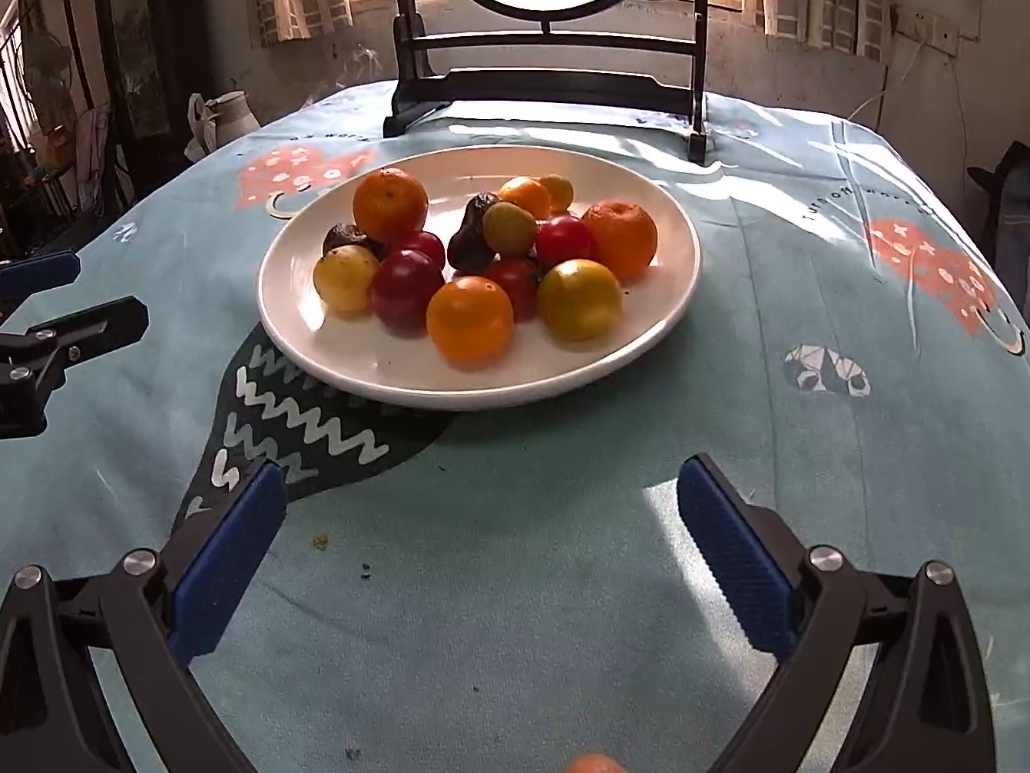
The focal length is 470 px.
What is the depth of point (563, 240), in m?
0.231
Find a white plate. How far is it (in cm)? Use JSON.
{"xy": [356, 356], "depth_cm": 23.2}
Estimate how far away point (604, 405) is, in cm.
20.0
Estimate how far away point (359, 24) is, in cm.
109.7
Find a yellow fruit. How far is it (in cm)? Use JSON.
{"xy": [577, 294], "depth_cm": 20.7}
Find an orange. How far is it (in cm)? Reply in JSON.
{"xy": [625, 232], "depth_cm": 23.9}
